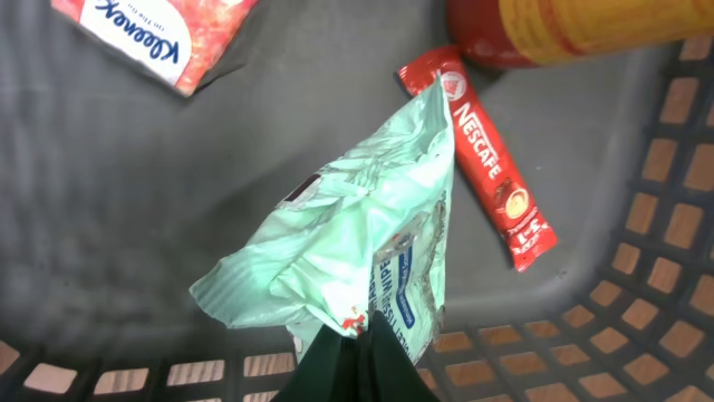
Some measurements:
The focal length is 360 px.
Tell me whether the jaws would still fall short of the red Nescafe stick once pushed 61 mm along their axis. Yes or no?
Yes
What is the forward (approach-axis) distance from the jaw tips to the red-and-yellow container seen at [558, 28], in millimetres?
76 mm
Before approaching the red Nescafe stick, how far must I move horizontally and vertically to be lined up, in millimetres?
Right: 78 mm; up: 3 mm
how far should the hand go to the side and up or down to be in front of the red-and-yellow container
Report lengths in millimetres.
Right: 74 mm; up: 71 mm
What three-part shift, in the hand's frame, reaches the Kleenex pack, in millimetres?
Left: 81 mm; up: 69 mm; forward: 89 mm
